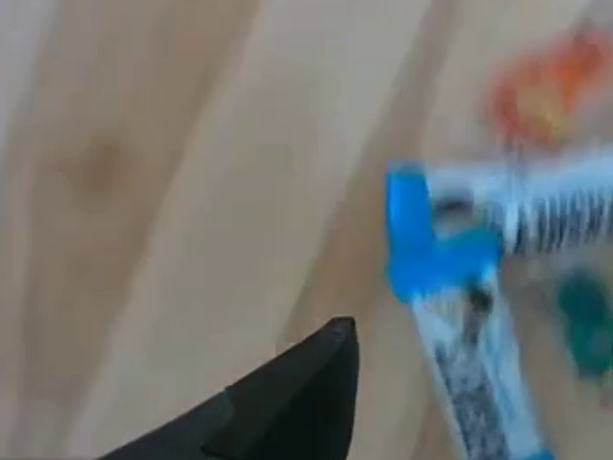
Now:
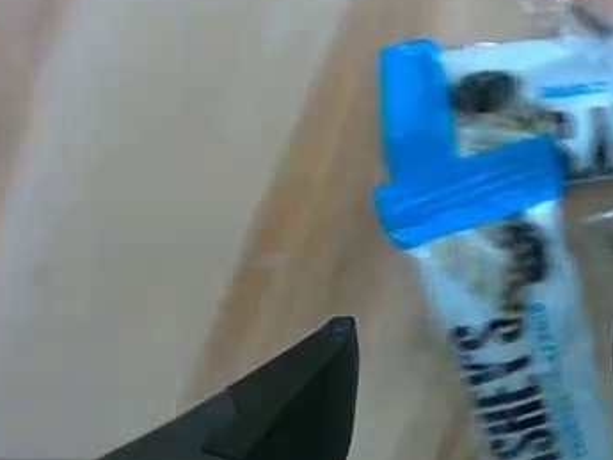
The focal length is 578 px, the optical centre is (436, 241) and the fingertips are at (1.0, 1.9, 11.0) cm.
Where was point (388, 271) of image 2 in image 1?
[390, 311]
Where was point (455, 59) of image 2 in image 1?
[432, 179]
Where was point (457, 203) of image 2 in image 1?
[436, 269]
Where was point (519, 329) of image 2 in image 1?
[475, 347]
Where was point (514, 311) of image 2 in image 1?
[472, 336]
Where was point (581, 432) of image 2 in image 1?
[514, 411]
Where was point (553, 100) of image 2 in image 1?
[493, 198]
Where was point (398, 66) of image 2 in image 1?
[398, 185]
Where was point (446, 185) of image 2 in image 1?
[429, 258]
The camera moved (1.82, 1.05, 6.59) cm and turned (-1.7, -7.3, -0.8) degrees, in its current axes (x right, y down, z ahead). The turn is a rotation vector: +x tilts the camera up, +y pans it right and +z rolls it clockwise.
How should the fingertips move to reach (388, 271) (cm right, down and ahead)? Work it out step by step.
Same point in image 1: (390, 311)
Lens distortion: small
Corrected for the turn = (390, 311) rotated by (1.7, 7.3, 0.8) degrees = (463, 293)
Parallax in x = 463 - 388 = 75 px
Pixels from centre = 463 - 436 = 27 px
Depth = (focal length * move right - pixels from centre * move ahead) / parallax = (578 * 1.82 - 27 * 6.59) / 75 = (1051.96 - 177.93) / 75 = 874.03 / 75 = 11.7 cm
Right of the camera = (x - centre x) * depth / focal length = (388 - 436) * 11.7 / 578 = -1.0 cm
Down from the camera = (y - centre y) * depth / focal length = (271 - 241) * 11.7 / 578 = 0.6 cm
From the fingertips = (right, down, depth) - fingertips = (-1.0, 0.6, 11.7) - (1.0, 1.9, 11.0) = (-2.0, -1.3, 0.7) cm
Is that point where the fingertips would close? maybe
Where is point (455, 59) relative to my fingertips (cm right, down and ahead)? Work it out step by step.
Same point in image 1: (432, 179)
Lens distortion: small
Corrected for the turn = (432, 179) rotated by (1.7, 7.3, 0.8) degrees = (507, 162)
Parallax in y = 162 - 59 = 103 px
Pixels from centre = 162 - 241 = -79 px
Depth = (focal length * move down - pixels from centre * move ahead) / parallax = (578 * 1.05 - (-79) * 6.59) / 103 = (606.9 - (-520.61)) / 103 = 1127.51 / 103 = 10.9 cm
Right of the camera = (x - centre x) * depth / focal length = (455 - 436) * 10.9 / 578 = 0.4 cm
Down from the camera = (y - centre y) * depth / focal length = (59 - 241) * 10.9 / 578 = -3.4 cm
From the fingertips = (right, down, depth) - fingertips = (0.4, -3.4, 10.9) - (1.0, 1.9, 11.0) = (-0.6, -5.3, -0.1) cm
Is that point where the fingertips would close? no
